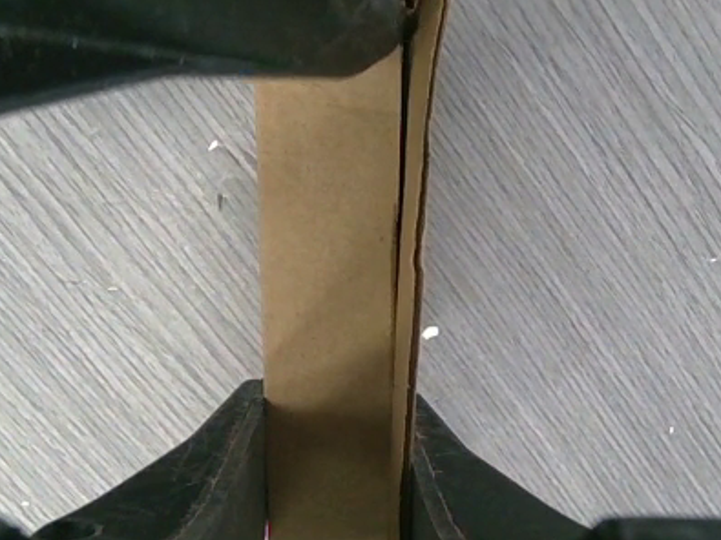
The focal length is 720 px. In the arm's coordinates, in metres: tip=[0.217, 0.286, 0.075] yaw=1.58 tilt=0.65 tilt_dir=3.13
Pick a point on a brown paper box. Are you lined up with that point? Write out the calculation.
Brown paper box: at (338, 143)
Spot straight below the gripper: (330, 402)
Error right in the image ≈ 0.001 m
Error up in the image ≈ 0.052 m
Image right, in the arm's axes = (cos(yaw), sin(yaw)) = (cos(1.58), sin(1.58)) = (-0.009, 1.000)
Image up, in the arm's axes = (-sin(yaw), cos(yaw)) = (-1.000, -0.009)
Move = error right × image right + error up × image up = 0.001 × (-0.009, 1.000) + 0.052 × (-1.000, -0.009) = (-0.052, 0.001) m
Goal = tip + move = (0.217, 0.286) + (-0.052, 0.001) = (0.165, 0.287) m
Distance to move = √((-0.052)² + 0.001²) = 0.052 m
Lined up (within 0.02 m)? 0.052 ≥ 0.02, so no
